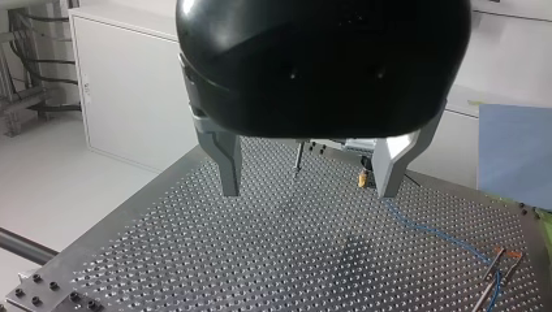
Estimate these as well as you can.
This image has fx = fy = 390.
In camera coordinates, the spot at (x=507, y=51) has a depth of 1.4 meters.
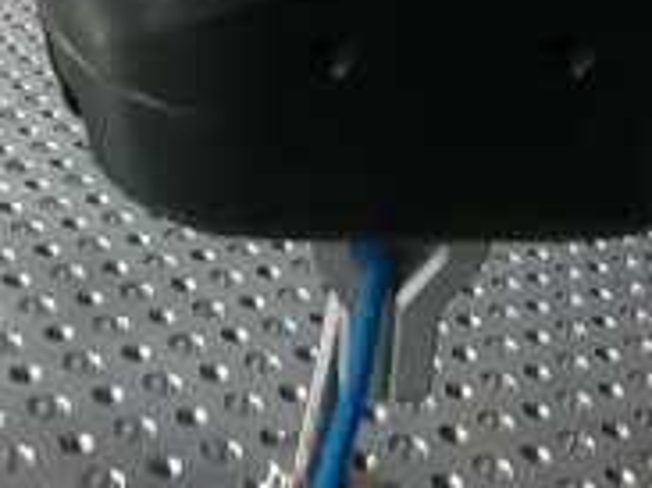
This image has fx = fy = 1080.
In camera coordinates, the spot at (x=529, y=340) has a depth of 0.3 meters.
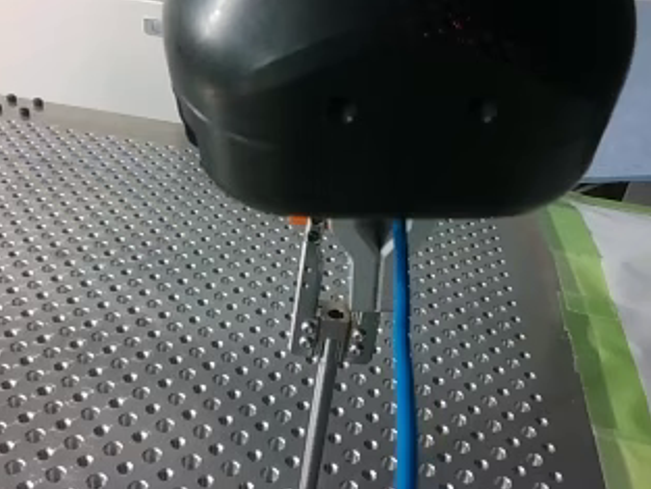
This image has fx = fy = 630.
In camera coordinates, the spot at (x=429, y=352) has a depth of 0.4 meters.
